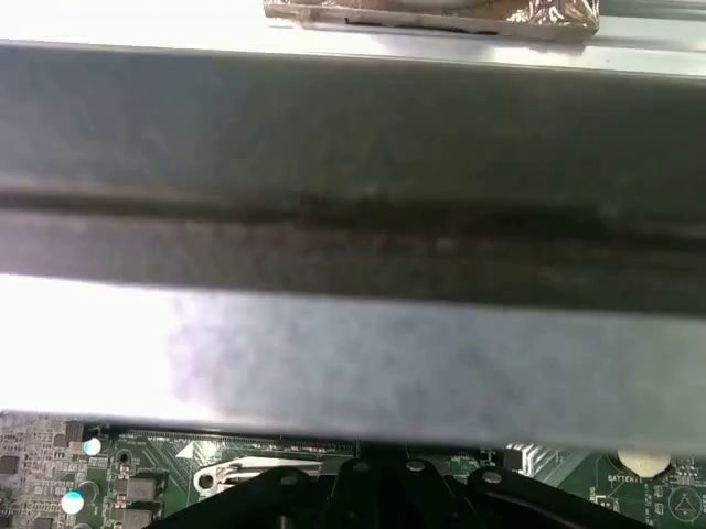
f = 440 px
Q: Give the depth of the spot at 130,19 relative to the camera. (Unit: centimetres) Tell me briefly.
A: The spot at 130,19 lies at roughly 21 centimetres from the camera.
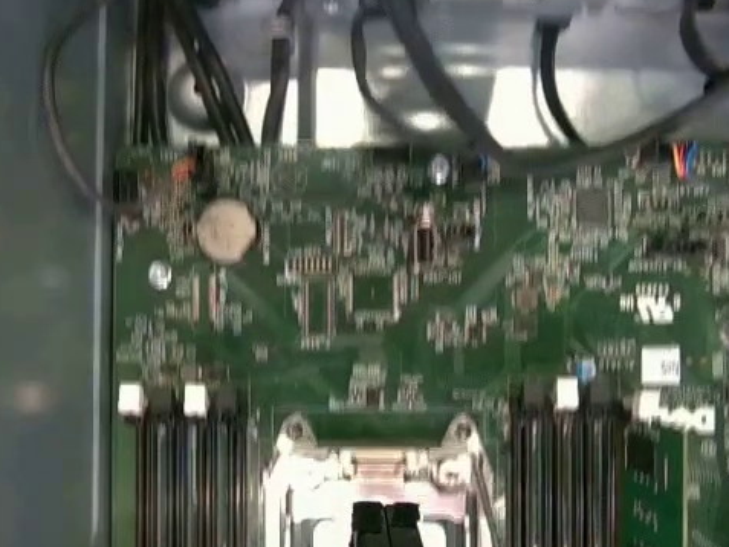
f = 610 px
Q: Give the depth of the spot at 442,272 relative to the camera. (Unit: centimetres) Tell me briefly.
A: The spot at 442,272 lies at roughly 20 centimetres from the camera.
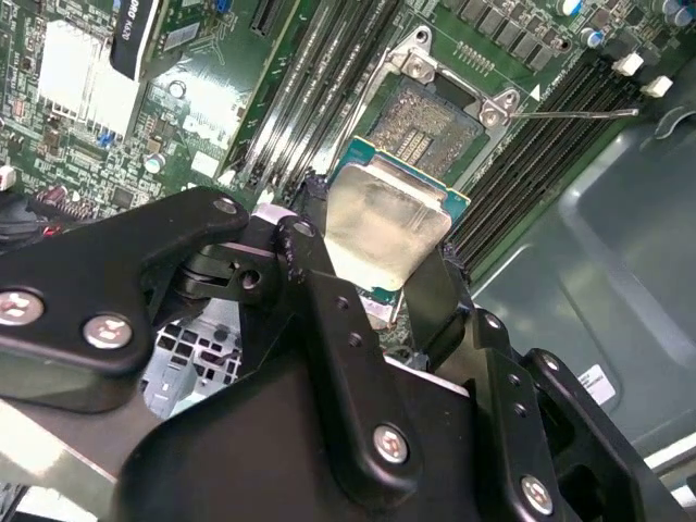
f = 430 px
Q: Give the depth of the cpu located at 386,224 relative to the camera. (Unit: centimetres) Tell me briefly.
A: The cpu located at 386,224 lies at roughly 14 centimetres from the camera.
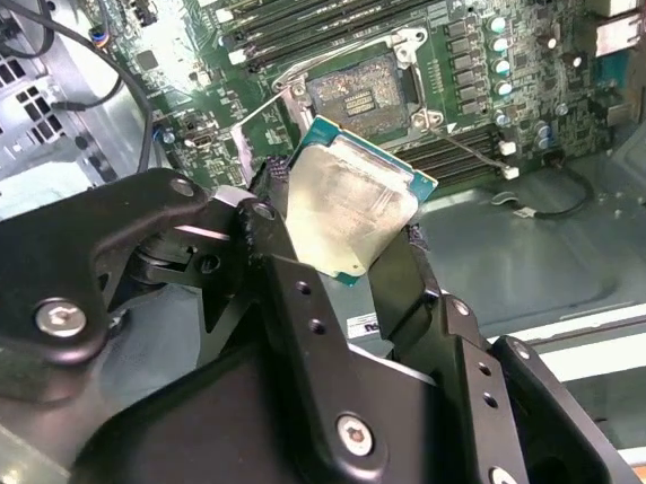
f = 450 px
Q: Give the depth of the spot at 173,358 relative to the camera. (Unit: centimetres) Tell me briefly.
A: The spot at 173,358 lies at roughly 30 centimetres from the camera.
